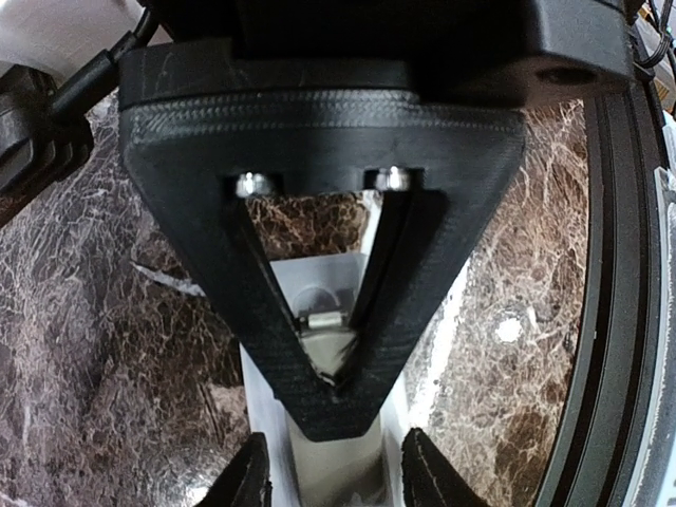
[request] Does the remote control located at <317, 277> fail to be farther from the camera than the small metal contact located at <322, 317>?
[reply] No.
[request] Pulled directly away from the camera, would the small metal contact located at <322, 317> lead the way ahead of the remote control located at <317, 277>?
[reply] No.
